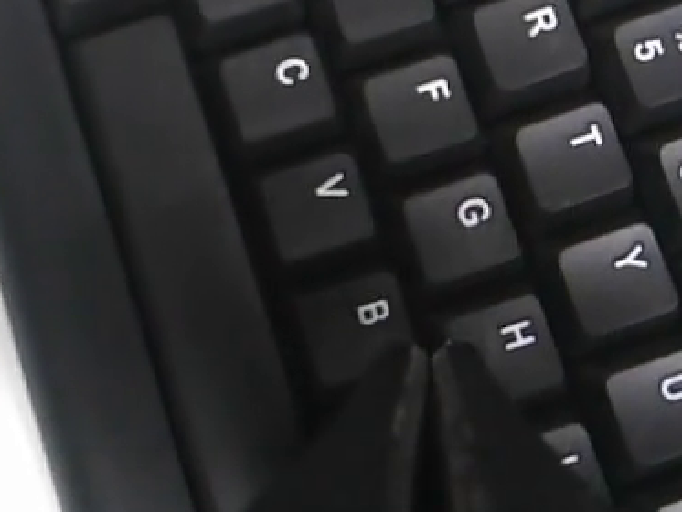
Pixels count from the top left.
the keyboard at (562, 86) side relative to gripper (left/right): Right
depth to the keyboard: 5 inches
